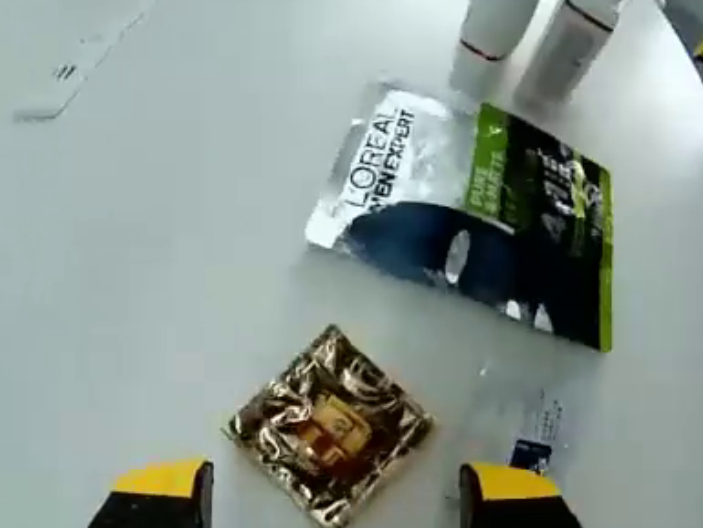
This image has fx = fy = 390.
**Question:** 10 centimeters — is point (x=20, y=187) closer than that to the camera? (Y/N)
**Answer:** N.

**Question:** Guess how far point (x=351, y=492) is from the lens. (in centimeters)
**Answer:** Approx. 12.8 centimeters.

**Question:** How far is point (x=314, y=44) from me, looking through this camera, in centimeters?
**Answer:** Approx. 21.3 centimeters.

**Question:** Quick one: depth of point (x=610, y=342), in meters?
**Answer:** Approx. 0.161 meters.

